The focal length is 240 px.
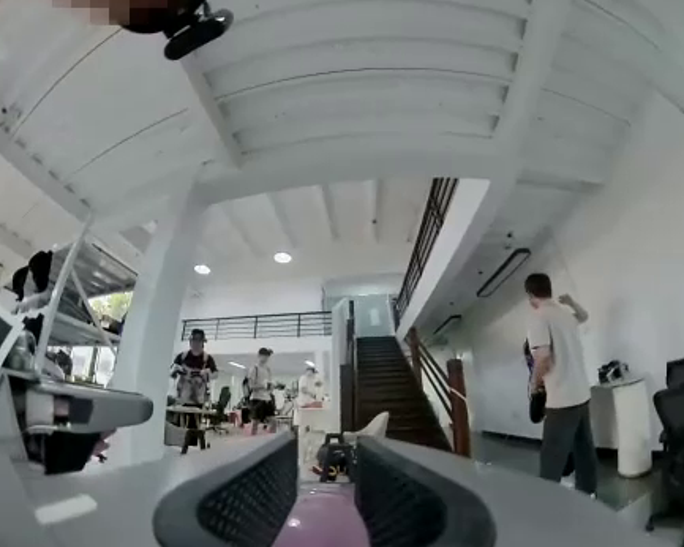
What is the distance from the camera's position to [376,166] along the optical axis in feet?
5.41

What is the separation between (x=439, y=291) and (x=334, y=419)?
2.29 m

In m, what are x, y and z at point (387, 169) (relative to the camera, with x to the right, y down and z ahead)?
(0.325, -0.746, 1.675)

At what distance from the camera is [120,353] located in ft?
3.19

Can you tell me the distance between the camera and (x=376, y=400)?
3574 mm

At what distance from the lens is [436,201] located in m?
3.25

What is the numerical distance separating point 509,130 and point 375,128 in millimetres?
974

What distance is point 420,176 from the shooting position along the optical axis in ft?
5.63

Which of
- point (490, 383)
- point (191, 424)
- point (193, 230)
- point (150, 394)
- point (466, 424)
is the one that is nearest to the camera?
point (150, 394)

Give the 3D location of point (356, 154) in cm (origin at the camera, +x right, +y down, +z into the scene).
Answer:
(9.9, -81.7, 158.6)

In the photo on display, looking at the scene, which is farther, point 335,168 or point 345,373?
point 345,373

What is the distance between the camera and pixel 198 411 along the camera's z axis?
1.85 m

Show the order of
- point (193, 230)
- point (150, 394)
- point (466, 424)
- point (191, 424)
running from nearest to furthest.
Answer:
point (150, 394)
point (193, 230)
point (191, 424)
point (466, 424)

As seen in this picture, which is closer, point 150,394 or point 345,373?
point 150,394

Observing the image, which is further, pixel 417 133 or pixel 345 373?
pixel 345 373

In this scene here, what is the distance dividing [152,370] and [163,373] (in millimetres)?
91

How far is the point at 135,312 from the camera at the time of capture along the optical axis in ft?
3.60

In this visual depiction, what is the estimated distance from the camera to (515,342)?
2.95 meters

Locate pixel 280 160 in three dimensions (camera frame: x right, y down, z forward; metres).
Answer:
(-0.431, -0.823, 1.650)

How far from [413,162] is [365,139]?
369 mm

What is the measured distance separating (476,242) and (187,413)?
346.5 cm

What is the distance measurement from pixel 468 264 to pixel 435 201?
1.00 metres

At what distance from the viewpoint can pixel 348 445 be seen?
98.1 cm
